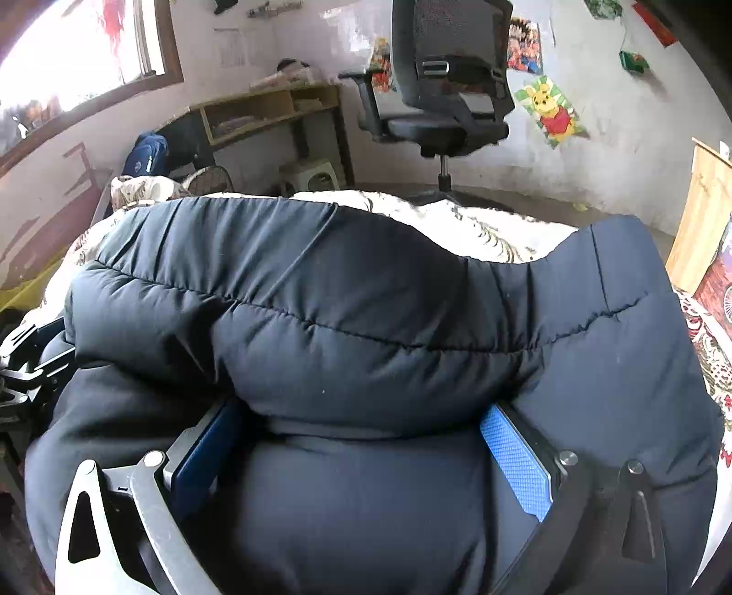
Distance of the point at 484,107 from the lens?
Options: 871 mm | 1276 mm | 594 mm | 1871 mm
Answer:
594 mm
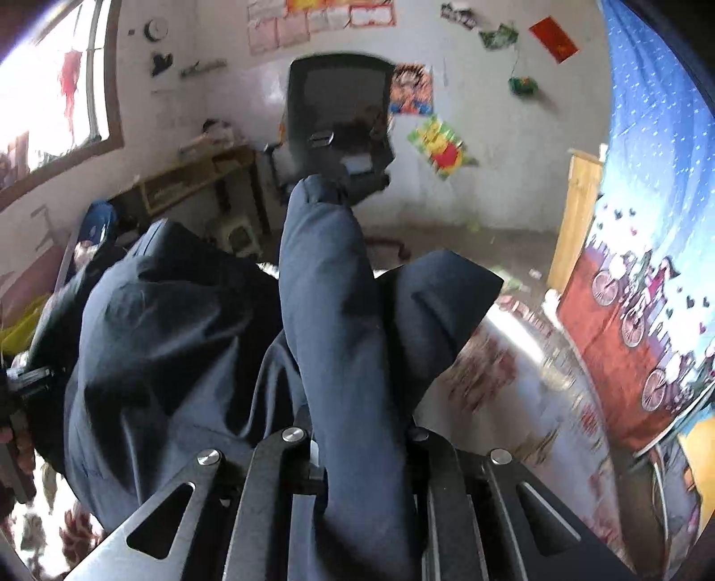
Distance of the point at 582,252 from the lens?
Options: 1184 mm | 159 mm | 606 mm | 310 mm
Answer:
606 mm
